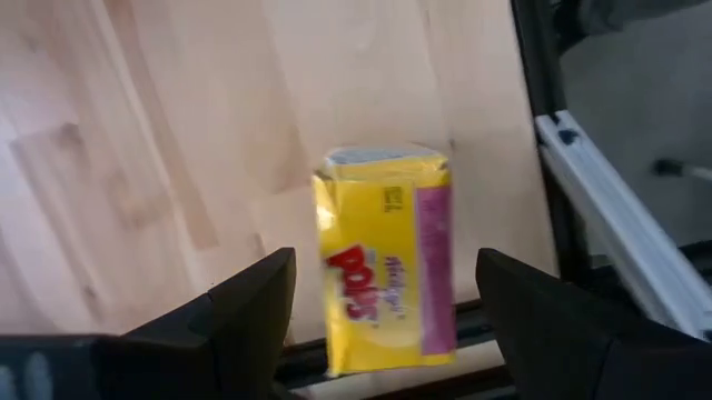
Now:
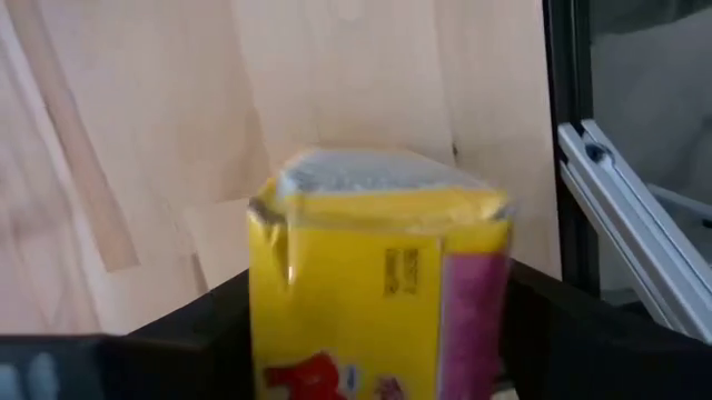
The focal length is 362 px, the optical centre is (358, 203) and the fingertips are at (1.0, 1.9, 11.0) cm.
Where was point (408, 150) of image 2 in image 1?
[411, 143]
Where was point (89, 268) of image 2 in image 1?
[184, 249]
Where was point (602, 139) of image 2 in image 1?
[573, 125]
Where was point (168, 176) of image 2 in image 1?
[236, 176]
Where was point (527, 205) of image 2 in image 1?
[517, 186]
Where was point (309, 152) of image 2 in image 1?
[340, 148]
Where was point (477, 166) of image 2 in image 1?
[471, 155]
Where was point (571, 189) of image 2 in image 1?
[552, 171]
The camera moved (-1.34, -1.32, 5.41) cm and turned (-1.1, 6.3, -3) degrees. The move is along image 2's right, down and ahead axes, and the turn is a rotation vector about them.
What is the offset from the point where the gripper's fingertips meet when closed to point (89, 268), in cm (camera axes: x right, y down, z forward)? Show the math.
Match in image 1: (184, 249)
Lens distortion: small
Corrected for the turn = (184, 249) rotated by (1.1, -6.3, 3) degrees = (130, 234)
Disparity in x = 130 - 89 = 41 px
Pixels from centre = 130 - 358 = -228 px
Depth = (focal length · move right - pixels from centre · move ahead) / disparity = (362 · (-1.34) - (-228) · 5.41) / 41 = (-485.08 - (-1233.48)) / 41 = 748.4 / 41 = 18.3 cm
Right of the camera ≈ -13.8 cm
Down from the camera ≈ 3.3 cm
Offset = (right, down, depth) - fingertips = (-13.8, 3.3, 18.3) - (1.0, 1.9, 11.0) = (-14.8, 1.4, 7.3) cm
Between the fingers? no
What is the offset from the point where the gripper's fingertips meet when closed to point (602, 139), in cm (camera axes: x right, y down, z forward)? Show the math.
Match in image 1: (573, 125)
Lens distortion: small
Corrected for the turn = (573, 125) rotated by (1.1, -6.3, 3) degrees = (527, 132)
Disparity in x = 527 - 602 = -75 px
Pixels from centre = 527 - 358 = 169 px
Depth = (focal length · move right - pixels from centre · move ahead) / disparity = (362 · (-1.34) - 169 · 5.41) / (-75) = (-485.08 - 914.29) / (-75) = -1399.37 / (-75) = 18.7 cm
Right of the camera ≈ 12.8 cm
Down from the camera ≈ -3.3 cm
Offset = (right, down, depth) - fingertips = (12.8, -3.3, 18.7) - (1.0, 1.9, 11.0) = (11.8, -5.2, 7.7) cm
Between the fingers? no
